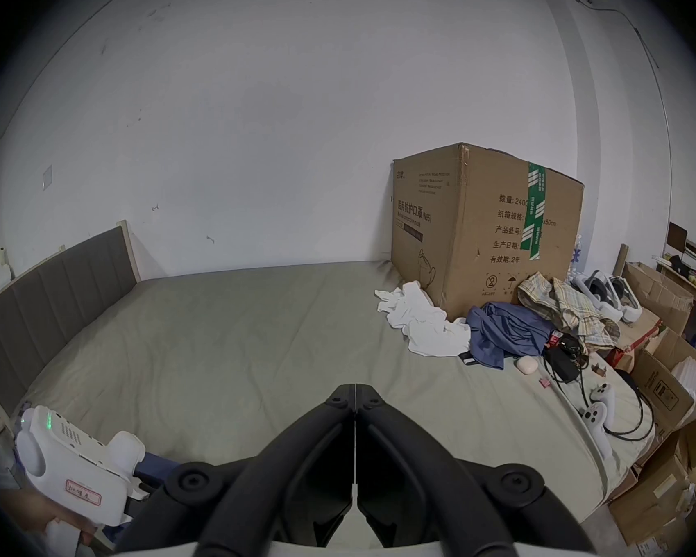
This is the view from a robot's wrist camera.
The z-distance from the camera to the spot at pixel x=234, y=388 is 16.6 inches.
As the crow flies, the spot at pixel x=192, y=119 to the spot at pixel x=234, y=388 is 47.9 inches.
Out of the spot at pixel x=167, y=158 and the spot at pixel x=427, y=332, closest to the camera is the spot at pixel x=427, y=332.
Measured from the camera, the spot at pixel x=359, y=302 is 30.2 inches away.
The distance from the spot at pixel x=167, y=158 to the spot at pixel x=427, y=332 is 54.9 inches.
